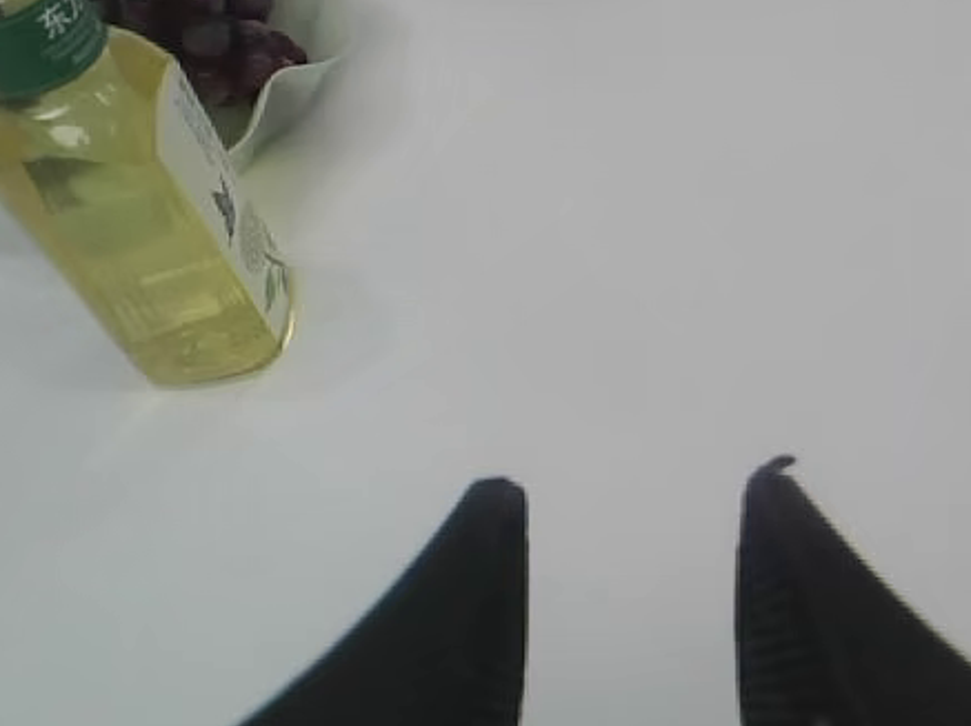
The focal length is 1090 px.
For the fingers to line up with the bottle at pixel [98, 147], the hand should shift 162 millimetres left.
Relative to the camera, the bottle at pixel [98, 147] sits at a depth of 341 millimetres.
